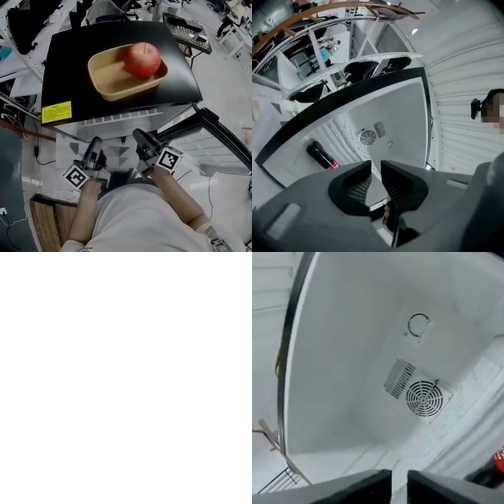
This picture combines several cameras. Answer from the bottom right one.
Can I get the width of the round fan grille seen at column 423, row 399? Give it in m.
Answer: roughly 0.09m
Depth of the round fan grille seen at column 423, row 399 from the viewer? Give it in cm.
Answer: roughly 33cm
